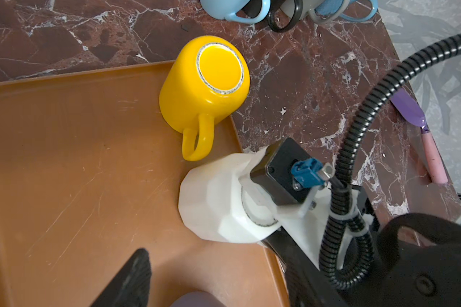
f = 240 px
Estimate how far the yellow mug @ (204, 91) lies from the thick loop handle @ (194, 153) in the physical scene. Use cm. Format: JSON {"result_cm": 6.2}
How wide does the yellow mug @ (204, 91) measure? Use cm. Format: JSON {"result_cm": 7.4}
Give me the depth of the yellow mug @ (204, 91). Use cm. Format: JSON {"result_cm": 22.8}
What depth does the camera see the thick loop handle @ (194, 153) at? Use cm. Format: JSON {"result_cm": 25.1}
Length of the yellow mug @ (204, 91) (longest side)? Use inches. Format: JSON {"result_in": 4.4}
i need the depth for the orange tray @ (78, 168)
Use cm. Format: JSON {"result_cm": 25.5}
